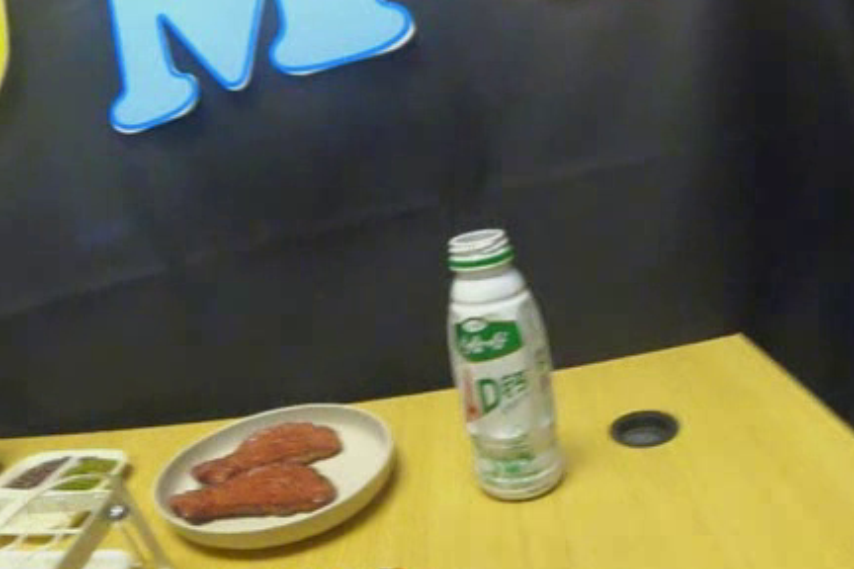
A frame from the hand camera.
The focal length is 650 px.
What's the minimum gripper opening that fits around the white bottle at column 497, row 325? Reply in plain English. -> Measured across, the white bottle at column 497, row 325 comes to 0.058 metres.
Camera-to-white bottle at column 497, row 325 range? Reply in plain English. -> The white bottle at column 497, row 325 sits 0.366 metres from the camera.
